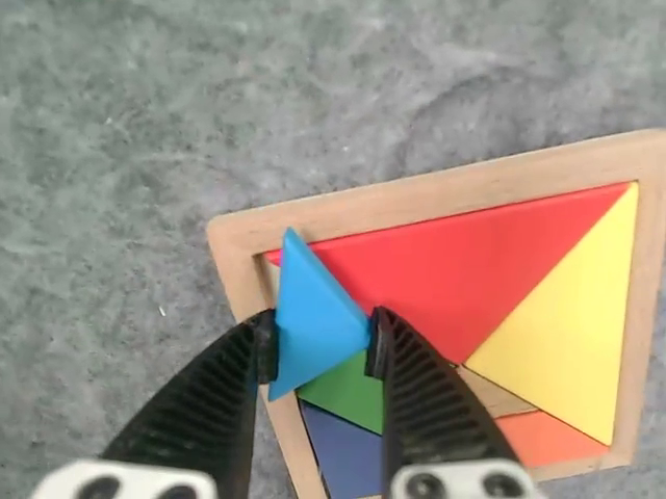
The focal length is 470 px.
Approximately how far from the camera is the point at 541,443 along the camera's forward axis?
0.183 m

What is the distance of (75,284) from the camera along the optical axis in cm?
14.0

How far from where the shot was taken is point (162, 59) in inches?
4.72

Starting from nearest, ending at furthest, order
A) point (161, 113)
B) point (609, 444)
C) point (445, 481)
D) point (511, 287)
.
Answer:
1. point (445, 481)
2. point (161, 113)
3. point (511, 287)
4. point (609, 444)

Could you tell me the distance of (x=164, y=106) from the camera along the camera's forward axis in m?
0.124

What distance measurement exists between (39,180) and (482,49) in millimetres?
125

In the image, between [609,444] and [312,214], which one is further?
[609,444]

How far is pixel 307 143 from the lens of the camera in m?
0.132

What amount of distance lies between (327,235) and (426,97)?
4.8cm

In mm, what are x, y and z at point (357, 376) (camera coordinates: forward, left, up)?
(155, -10, -43)

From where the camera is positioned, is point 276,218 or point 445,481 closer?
point 445,481

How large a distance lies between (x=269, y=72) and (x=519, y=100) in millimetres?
71

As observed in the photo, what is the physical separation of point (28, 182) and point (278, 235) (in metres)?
0.068

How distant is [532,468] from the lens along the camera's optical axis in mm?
188

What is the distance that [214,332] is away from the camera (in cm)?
15.4

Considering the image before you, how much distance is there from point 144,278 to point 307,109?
0.070m

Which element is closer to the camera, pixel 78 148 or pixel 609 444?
pixel 78 148

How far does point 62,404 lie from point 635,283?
0.639 feet

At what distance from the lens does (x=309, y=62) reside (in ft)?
0.408

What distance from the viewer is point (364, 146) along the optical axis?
5.31 inches

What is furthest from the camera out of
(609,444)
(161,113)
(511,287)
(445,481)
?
(609,444)

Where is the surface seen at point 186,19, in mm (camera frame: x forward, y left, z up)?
(117, 35, 55)

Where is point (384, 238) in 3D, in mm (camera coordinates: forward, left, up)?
(138, -17, 2)
